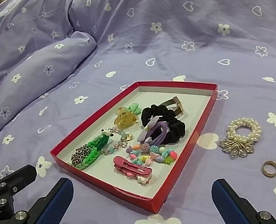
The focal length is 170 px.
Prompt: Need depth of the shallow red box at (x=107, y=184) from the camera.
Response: 17.4 cm.

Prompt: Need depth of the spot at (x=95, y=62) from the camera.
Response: 70.4 cm.

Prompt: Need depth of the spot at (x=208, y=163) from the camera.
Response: 19.7 cm.

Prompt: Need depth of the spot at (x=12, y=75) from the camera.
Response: 54.9 cm.

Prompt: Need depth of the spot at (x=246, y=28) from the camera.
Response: 42.7 cm.

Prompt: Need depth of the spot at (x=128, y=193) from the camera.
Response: 15.6 cm.

